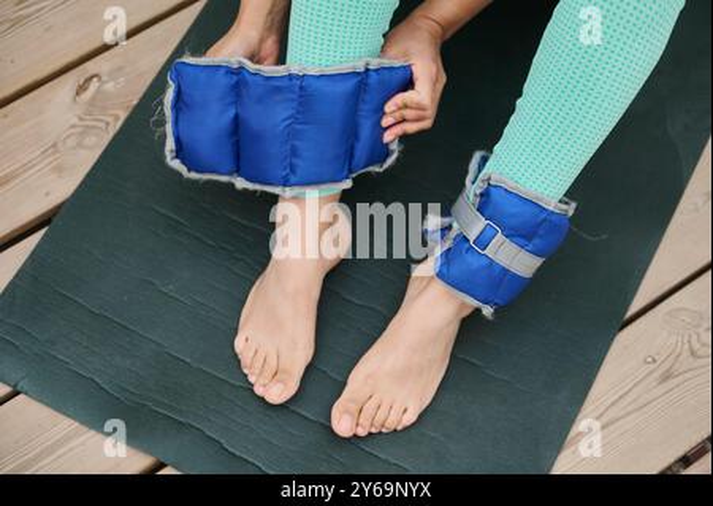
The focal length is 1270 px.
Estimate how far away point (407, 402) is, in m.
1.568
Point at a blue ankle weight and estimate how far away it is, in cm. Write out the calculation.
Pixel: (279, 121)
Edges: (168, 124), (381, 118)
Span in the image = √((381 - 168)² + (124 - 118)²) = 213 px
Real span ≈ 24.4 cm
Depth = focal length × real span / span in the image = 1270 × 24.4 / 213 = 145.5 cm
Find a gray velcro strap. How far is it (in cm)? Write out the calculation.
Pixel: (498, 243)
Edges: (453, 205), (533, 273)
Span in the image = √((533 - 453)² + (273 - 205)²) = 105 px
Real span ≈ 12.1 cm
Depth = focal length × real span / span in the image = 1270 × 12.1 / 105 = 146.4 cm
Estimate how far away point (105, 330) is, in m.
1.572
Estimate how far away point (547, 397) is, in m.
1.608
